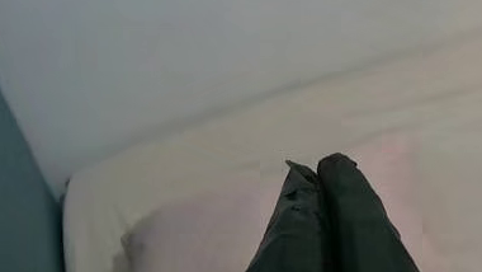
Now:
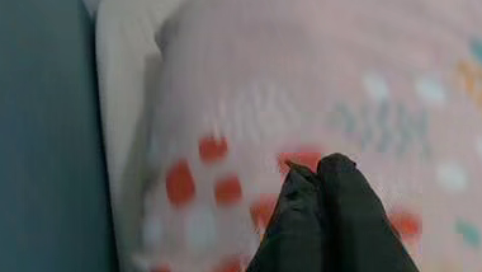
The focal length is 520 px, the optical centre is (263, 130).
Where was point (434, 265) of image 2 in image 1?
out of view
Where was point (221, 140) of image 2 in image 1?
out of view
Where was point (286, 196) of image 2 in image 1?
on the gripper
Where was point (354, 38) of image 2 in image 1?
out of view
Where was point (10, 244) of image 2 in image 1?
out of view
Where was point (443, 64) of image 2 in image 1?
out of view
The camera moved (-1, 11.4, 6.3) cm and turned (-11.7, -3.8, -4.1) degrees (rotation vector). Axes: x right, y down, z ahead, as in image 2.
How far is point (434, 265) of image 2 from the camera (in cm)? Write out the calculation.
Same point in image 1: out of view, so can't triangulate
Depth ≈ 26.1 cm
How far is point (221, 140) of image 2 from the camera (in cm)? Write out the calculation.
Same point in image 1: out of view, so can't triangulate
Depth ≈ 34.4 cm
